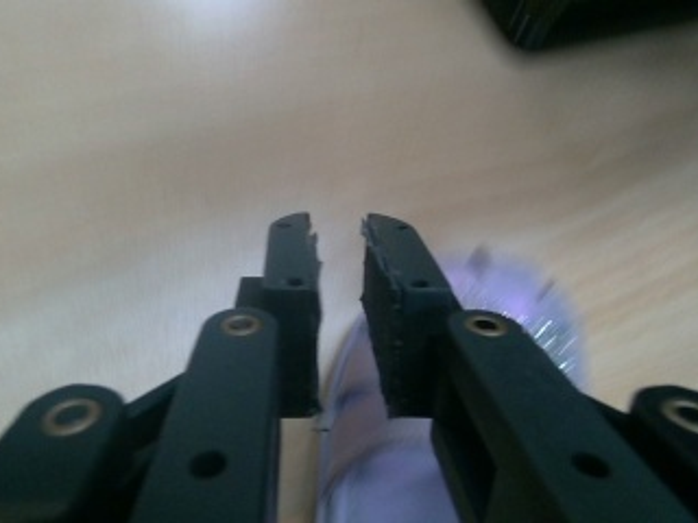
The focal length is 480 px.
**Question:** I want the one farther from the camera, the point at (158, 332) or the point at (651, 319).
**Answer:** point at (651, 319)

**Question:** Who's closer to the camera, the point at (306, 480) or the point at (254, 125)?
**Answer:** point at (306, 480)

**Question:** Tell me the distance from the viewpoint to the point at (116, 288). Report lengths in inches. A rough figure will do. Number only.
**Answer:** 6

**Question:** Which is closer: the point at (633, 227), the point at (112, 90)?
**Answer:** point at (112, 90)

